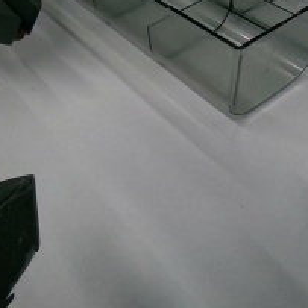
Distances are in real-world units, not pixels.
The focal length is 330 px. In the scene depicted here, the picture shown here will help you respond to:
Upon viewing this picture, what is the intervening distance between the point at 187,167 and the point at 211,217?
0.086 ft

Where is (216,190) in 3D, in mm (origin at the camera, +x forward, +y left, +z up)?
(138, -26, -15)

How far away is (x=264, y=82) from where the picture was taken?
15.1 centimetres

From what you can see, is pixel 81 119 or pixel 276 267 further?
pixel 81 119

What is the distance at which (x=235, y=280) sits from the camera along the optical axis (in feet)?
0.378

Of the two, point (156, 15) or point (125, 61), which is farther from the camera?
point (125, 61)

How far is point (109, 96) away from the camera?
0.589ft

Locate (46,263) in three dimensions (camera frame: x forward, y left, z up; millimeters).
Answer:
(126, 41, -42)

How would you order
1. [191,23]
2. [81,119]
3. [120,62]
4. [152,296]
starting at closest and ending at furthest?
[152,296], [191,23], [81,119], [120,62]

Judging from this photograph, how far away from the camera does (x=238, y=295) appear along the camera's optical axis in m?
0.112

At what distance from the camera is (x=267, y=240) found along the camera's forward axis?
0.123 meters

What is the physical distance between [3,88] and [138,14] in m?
0.089

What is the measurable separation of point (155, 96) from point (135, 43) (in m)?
0.045

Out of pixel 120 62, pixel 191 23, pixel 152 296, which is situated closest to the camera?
pixel 152 296

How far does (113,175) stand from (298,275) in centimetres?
8.4

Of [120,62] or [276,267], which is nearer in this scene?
[276,267]

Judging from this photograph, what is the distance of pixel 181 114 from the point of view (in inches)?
6.54

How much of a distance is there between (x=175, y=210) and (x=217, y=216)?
17 mm

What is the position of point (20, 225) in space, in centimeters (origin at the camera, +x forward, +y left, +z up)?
(7.2, 2.9, -1.6)

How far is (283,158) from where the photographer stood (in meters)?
0.145

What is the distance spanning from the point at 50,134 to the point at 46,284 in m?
0.075

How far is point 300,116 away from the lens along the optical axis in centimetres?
15.9

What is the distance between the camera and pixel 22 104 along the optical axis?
183mm
